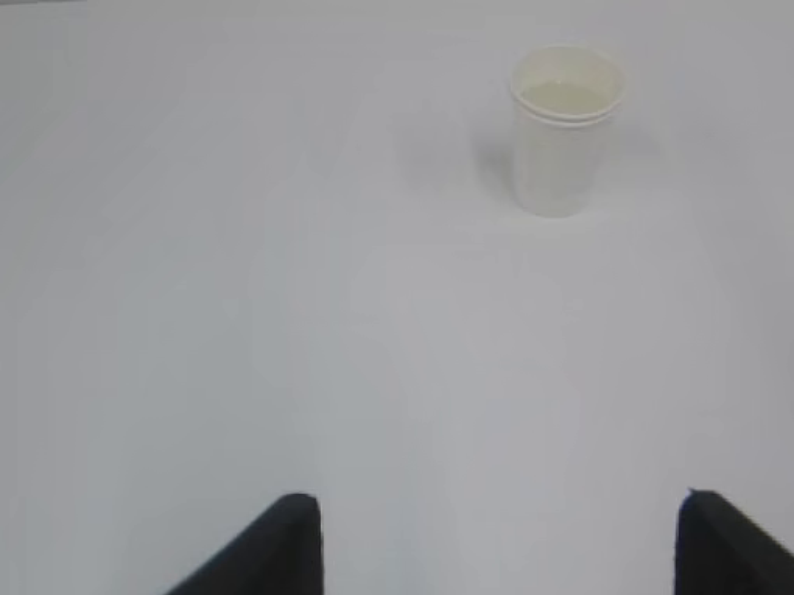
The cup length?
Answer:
My estimate is 0.101 m.
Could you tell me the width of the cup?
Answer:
0.053 m, roughly.
